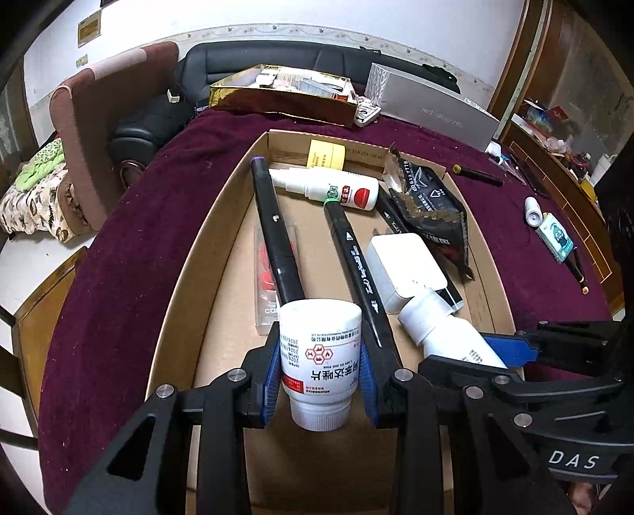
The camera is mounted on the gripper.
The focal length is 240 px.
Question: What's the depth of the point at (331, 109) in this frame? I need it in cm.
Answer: about 30.3 centimetres

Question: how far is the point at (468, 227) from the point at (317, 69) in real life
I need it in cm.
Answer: about 135.1 centimetres

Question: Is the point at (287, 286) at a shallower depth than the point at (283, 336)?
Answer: no

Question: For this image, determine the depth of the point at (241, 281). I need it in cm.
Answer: about 15.4 centimetres

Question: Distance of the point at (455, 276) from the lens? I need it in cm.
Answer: about 18.8 centimetres

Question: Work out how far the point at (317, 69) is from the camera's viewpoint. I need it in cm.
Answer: about 101.1 centimetres

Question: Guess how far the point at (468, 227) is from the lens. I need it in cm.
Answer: about 19.1 centimetres

